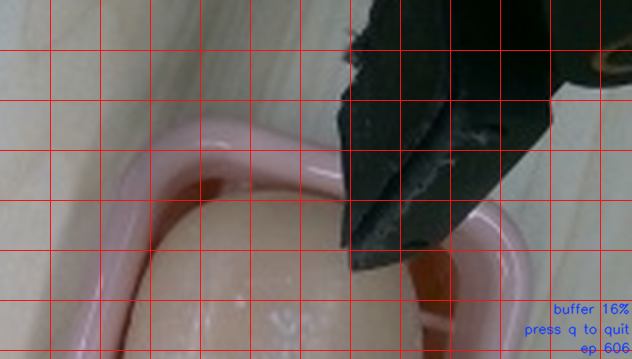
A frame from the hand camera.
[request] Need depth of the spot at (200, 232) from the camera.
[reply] 14.2 cm
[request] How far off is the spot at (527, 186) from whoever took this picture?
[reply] 19.8 cm
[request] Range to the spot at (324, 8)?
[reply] 19.1 cm
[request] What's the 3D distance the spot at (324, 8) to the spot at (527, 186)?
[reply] 6.4 cm
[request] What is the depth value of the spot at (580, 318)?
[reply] 19.8 cm
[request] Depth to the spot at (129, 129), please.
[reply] 17.7 cm
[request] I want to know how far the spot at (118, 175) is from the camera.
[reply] 17.5 cm
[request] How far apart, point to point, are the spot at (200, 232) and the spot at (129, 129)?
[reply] 4.6 cm
